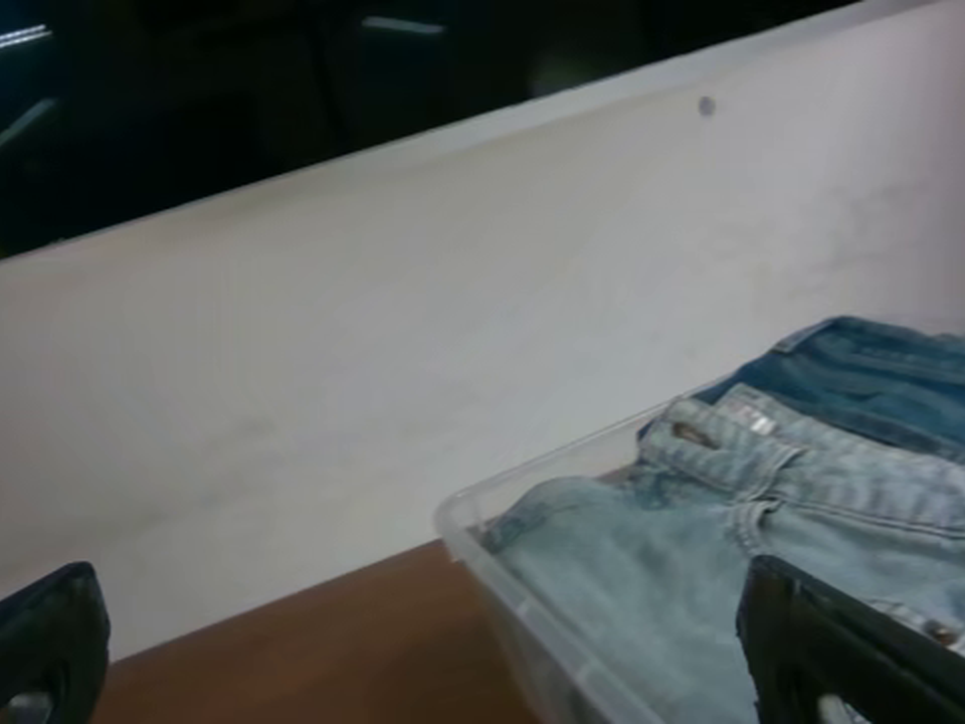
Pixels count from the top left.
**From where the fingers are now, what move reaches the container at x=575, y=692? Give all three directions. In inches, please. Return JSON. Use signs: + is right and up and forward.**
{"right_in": 2.3, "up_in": -6.0, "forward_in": 3.9}

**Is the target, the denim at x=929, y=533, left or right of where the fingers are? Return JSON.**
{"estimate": "right"}

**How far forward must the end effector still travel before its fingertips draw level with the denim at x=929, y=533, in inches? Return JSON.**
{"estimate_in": 5.3}

